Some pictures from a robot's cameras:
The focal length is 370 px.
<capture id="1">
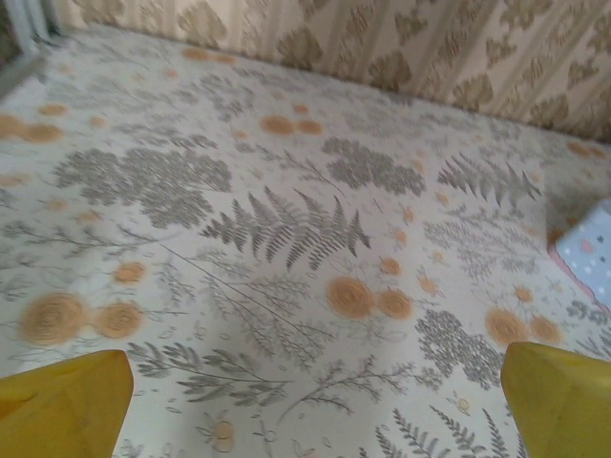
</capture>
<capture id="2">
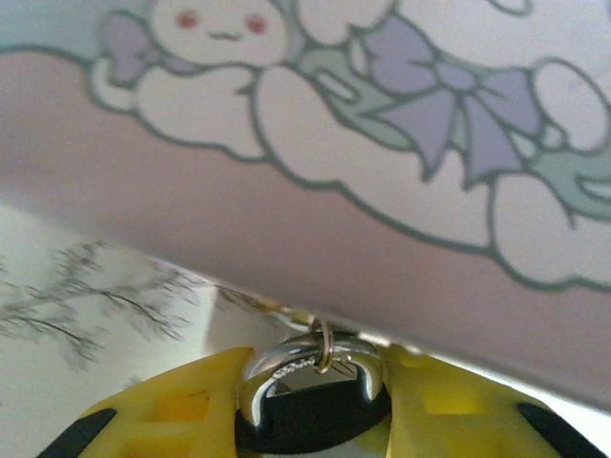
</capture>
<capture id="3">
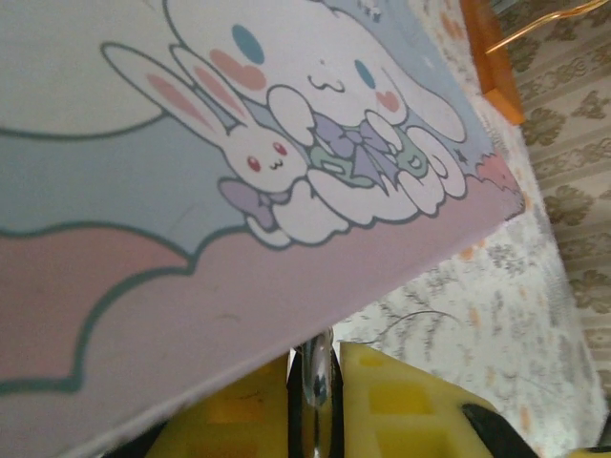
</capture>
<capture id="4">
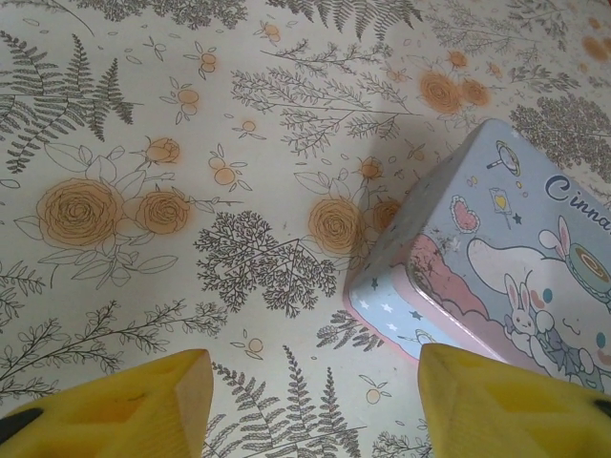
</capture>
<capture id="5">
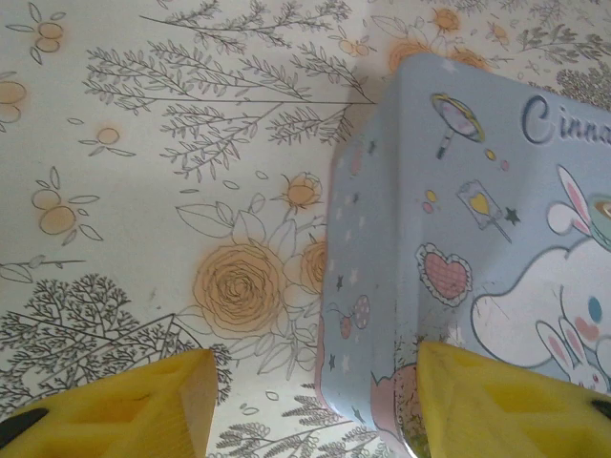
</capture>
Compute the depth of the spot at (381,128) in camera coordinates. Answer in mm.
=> 133 mm
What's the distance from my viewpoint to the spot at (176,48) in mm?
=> 186 mm
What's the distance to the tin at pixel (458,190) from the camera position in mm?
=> 115 mm
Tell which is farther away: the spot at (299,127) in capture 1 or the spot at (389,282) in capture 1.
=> the spot at (299,127) in capture 1
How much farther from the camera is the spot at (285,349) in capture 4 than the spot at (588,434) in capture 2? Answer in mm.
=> 99 mm
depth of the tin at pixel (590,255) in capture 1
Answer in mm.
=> 372 mm
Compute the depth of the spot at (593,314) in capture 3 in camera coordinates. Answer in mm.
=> 573 mm
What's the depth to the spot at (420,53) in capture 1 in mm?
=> 546 mm
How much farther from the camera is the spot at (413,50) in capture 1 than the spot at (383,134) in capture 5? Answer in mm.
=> 411 mm
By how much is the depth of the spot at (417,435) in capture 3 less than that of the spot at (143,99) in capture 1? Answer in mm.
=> 366 mm
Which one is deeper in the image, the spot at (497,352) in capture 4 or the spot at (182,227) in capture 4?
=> the spot at (182,227) in capture 4
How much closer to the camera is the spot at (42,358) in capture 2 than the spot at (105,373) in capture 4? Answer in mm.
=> 80 mm
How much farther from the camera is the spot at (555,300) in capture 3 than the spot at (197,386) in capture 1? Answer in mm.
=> 237 mm
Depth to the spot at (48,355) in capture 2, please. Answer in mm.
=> 94 mm
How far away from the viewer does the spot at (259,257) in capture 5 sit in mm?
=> 167 mm
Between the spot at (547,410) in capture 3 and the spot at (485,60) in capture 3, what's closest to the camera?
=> the spot at (547,410) in capture 3
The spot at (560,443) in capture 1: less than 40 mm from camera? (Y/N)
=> N
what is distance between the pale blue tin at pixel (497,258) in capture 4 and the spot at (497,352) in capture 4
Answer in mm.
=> 44 mm
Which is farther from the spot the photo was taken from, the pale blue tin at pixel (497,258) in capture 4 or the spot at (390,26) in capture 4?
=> the spot at (390,26) in capture 4
